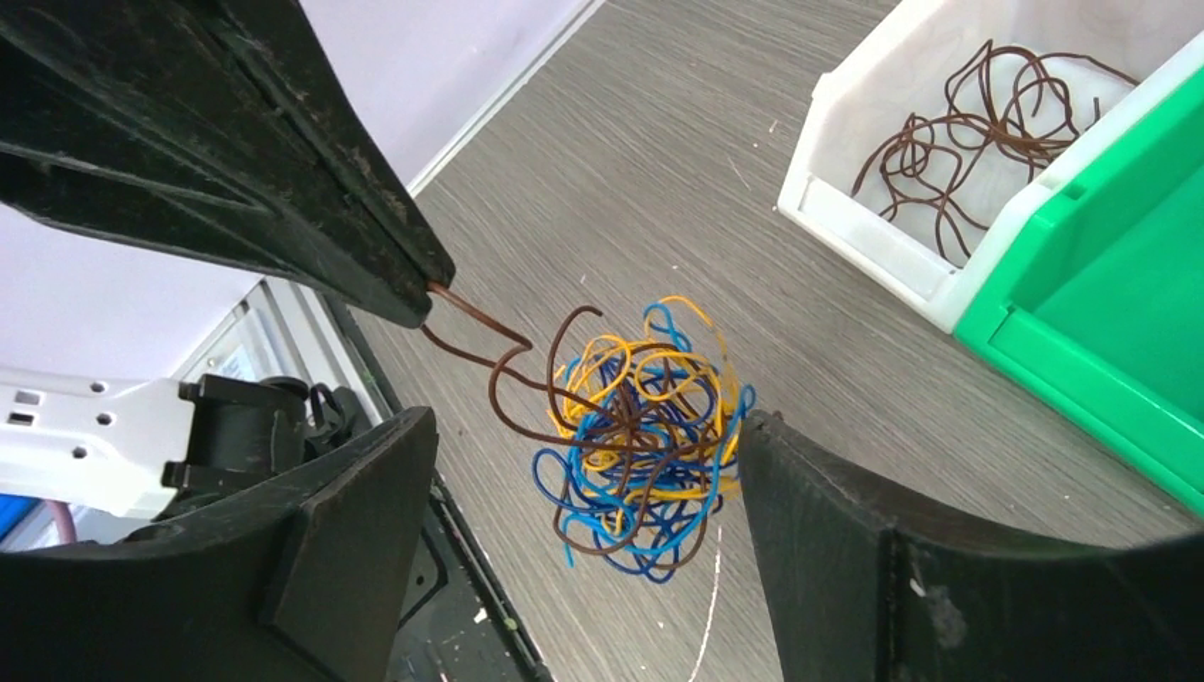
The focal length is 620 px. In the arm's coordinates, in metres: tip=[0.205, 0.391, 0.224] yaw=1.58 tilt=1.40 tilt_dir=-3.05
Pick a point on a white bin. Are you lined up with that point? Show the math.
White bin: at (1143, 36)
Spot straight below the gripper: (768, 561)
Error right in the picture ≈ 0.217 m
Error up in the picture ≈ 0.207 m
Picture right, in the arm's axes = (cos(yaw), sin(yaw)) = (cos(1.58), sin(1.58)) = (-0.009, 1.000)
Picture up, in the arm's axes = (-sin(yaw), cos(yaw)) = (-1.000, -0.009)
Move = error right * picture right + error up * picture up = 0.217 * (-0.009, 1.000) + 0.207 * (-1.000, -0.009) = (-0.209, 0.215) m
New position = tip + move = (0.205, 0.391) + (-0.209, 0.215) = (-0.004, 0.606) m
Distance to move = sqrt((-0.209)^2 + 0.215^2) = 0.300 m
Lined up (within 0.02 m)? 0.300 >= 0.02, so no
